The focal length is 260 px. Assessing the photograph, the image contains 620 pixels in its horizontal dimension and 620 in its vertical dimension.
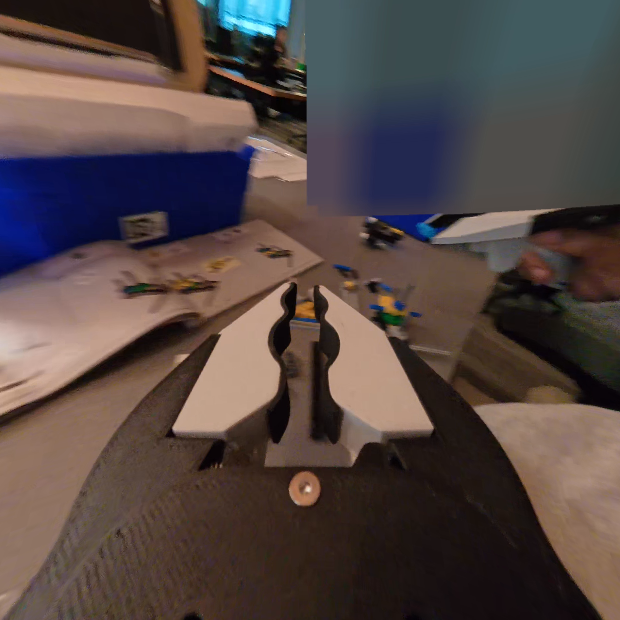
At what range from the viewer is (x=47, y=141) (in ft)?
0.62

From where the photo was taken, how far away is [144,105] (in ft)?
0.68

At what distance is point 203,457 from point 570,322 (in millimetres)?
451

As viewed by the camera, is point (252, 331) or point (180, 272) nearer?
point (252, 331)

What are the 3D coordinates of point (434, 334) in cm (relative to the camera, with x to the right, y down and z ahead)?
(14.4, 2.9, 30.4)

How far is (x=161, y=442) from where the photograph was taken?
6.2cm

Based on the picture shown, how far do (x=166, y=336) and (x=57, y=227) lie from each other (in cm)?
12.9

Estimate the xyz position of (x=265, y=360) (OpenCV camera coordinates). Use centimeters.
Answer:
(-1.4, 1.6, 8.4)

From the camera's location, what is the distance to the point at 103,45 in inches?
12.11

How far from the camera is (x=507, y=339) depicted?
38.8cm

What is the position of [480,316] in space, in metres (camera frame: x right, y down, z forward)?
(0.251, 0.010, 0.387)

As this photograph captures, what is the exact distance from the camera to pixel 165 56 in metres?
0.35

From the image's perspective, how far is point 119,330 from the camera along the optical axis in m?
0.19

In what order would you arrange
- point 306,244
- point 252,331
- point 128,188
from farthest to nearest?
point 306,244 > point 128,188 > point 252,331

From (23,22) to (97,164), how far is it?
0.21m

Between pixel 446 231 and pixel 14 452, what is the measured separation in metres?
0.32

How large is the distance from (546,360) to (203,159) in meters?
0.47

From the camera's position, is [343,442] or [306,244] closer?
[343,442]

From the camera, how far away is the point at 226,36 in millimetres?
3581

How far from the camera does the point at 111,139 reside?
0.694 feet

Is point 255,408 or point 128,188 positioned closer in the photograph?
point 255,408

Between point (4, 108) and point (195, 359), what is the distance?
0.724ft

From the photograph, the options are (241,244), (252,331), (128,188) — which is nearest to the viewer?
(252,331)
